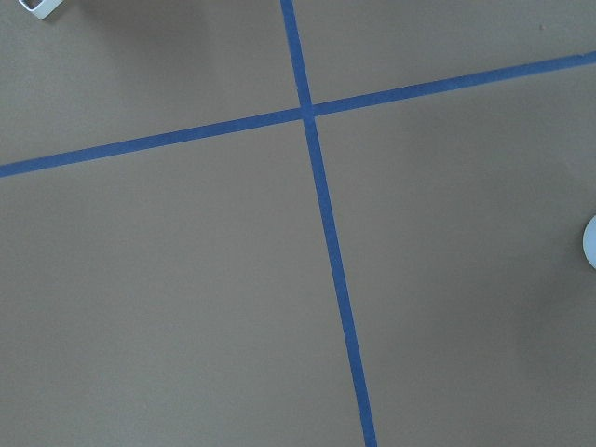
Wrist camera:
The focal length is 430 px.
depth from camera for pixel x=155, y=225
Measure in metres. Approx. 0.364 metres.
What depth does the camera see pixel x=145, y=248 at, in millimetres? Approx. 365 millimetres.
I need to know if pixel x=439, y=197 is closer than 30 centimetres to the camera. No.
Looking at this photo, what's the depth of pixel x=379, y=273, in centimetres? Approx. 36.4 centimetres.
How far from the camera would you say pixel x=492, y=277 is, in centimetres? Approx. 36.4 centimetres.
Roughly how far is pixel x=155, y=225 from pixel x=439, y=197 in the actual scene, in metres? Approx. 0.239 metres.
